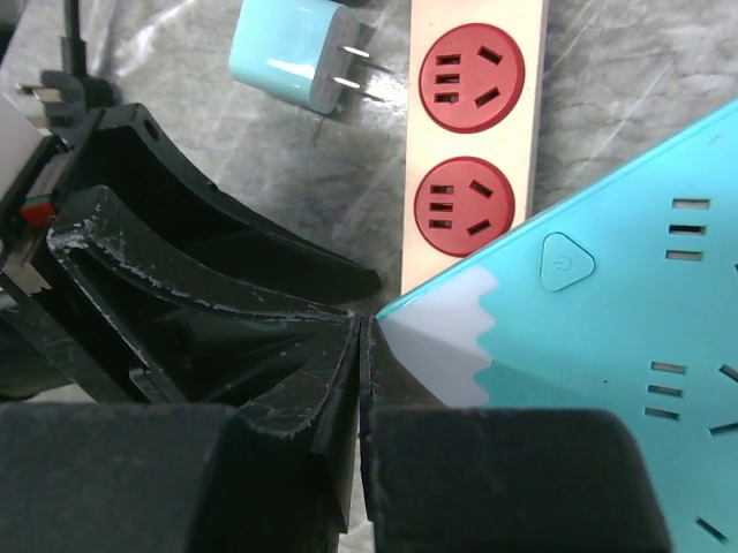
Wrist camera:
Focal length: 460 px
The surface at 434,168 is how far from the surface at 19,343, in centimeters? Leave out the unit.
14.1

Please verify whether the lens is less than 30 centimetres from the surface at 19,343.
Yes

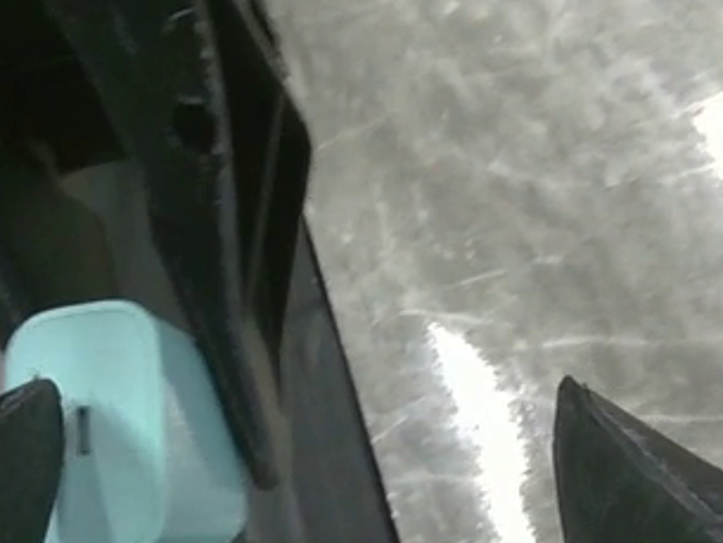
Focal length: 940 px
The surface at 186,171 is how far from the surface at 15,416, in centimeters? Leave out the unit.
4.9

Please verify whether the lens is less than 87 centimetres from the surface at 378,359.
Yes

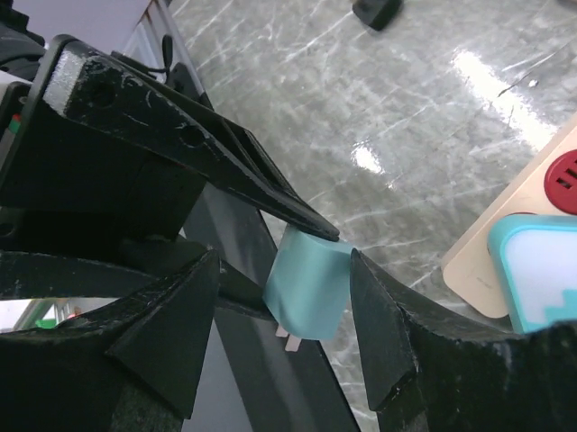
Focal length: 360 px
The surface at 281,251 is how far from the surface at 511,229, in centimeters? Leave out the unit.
11.6

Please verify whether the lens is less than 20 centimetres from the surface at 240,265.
No

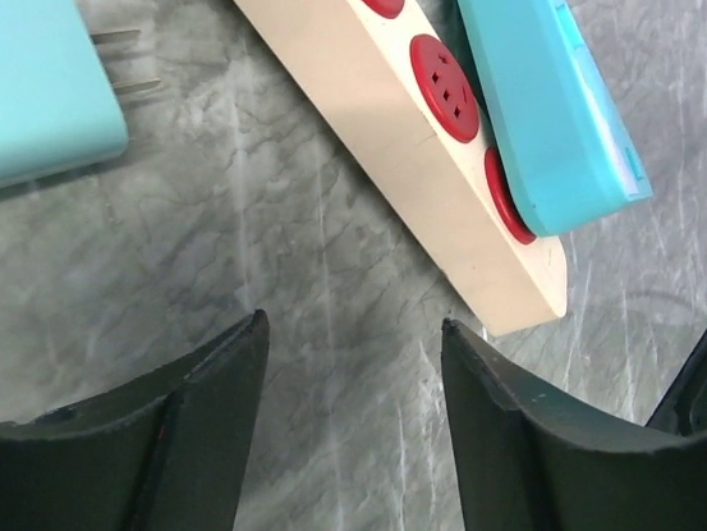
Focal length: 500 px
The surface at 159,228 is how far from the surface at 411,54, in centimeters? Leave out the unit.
8.8

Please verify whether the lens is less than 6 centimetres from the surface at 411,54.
No

